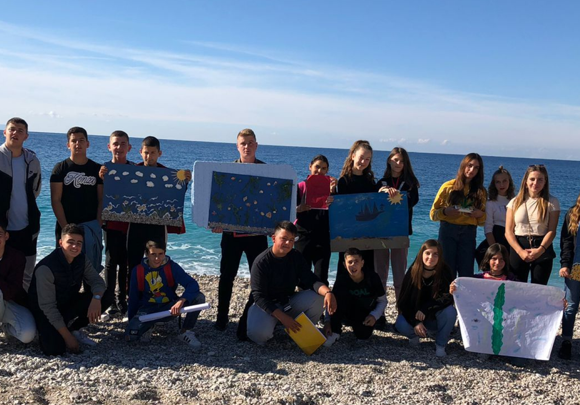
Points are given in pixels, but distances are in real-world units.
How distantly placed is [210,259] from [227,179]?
782 centimetres

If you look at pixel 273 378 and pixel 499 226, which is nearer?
pixel 273 378

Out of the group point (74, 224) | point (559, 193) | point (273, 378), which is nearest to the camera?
point (273, 378)

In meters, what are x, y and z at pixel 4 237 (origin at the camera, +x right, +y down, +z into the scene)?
(-2.82, 0.34, 5.54)

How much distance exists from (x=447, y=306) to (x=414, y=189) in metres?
1.51

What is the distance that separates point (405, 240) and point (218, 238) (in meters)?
11.1

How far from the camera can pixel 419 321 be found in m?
5.92

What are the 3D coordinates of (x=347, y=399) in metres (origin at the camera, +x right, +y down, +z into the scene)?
(0.47, 1.62, 4.65)

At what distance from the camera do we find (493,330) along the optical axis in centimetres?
566

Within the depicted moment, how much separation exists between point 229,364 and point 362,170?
271 cm

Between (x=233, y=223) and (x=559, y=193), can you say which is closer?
(x=233, y=223)

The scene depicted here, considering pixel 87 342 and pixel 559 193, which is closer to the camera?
pixel 87 342

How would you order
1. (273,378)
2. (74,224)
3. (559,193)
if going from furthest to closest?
1. (559,193)
2. (74,224)
3. (273,378)

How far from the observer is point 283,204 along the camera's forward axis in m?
6.53

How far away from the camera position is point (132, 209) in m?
6.40

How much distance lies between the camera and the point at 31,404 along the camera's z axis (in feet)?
14.2

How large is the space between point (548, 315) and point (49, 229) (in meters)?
14.9

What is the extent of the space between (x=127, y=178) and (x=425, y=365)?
3.79m

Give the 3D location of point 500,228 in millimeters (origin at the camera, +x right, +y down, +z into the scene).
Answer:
(2432, 298, 6553)

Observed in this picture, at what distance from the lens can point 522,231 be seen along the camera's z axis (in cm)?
606

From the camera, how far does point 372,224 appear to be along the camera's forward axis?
6607mm

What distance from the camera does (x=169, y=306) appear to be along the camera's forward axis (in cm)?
596
